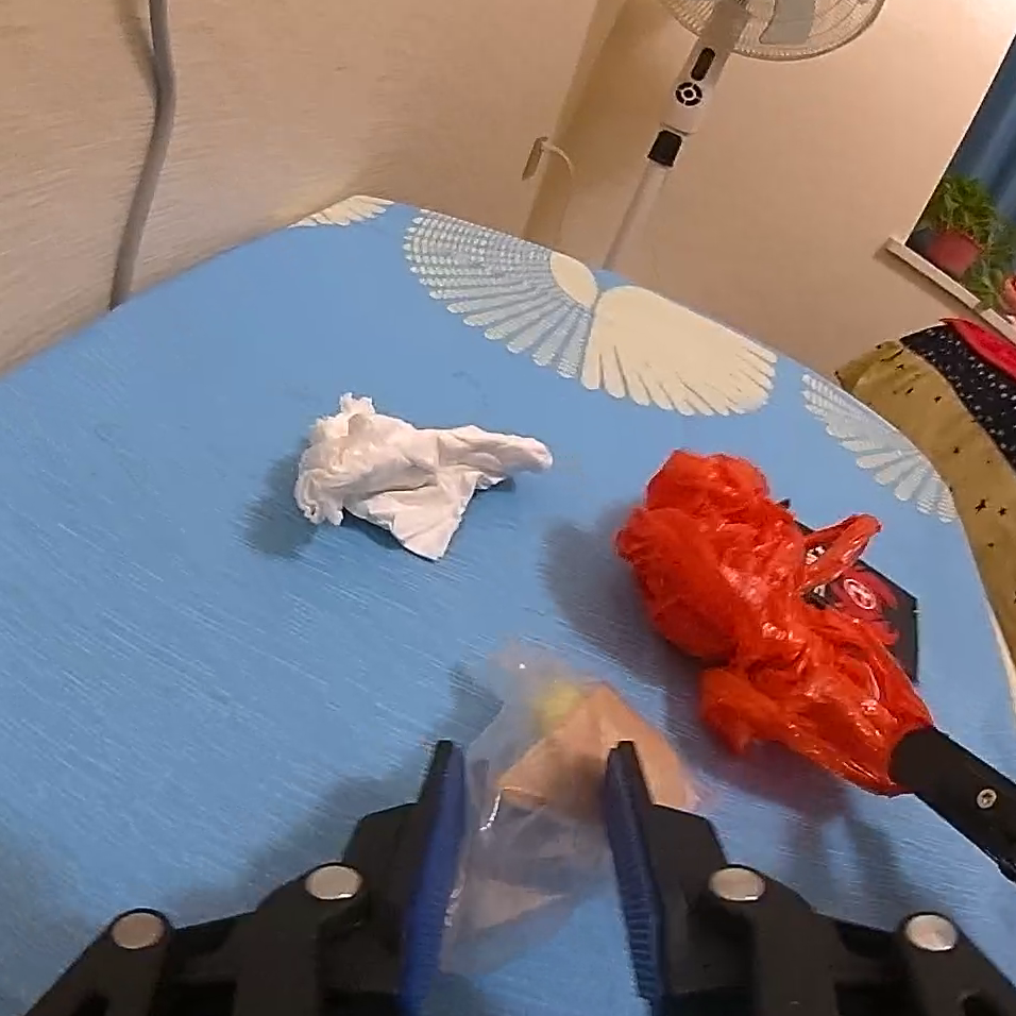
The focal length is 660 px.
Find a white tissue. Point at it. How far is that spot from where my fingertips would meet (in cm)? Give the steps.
Where the fingertips would meet: at (537, 769), depth ~ 13.1 cm
White tissue: at (369, 467), depth ~ 16.8 cm
Forward = object depth - fingertip depth = 16.8 - 13.1 = 3.7 cm
Right of the fingertips ~ -4.5 cm
Down from the fingertips ~ -7.0 cm
Total distance = sqrt(forward**2 + right**2 + down**2) = sqrt(3.7**2 + (-4.5)**2 + (-7.0)**2) = 9.1 cm
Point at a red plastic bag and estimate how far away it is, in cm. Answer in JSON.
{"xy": [724, 568], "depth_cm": 18.3}
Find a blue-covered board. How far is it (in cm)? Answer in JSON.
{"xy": [68, 673], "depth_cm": 12.4}
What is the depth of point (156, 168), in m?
0.204
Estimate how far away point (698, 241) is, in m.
1.268
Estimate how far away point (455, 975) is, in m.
0.117
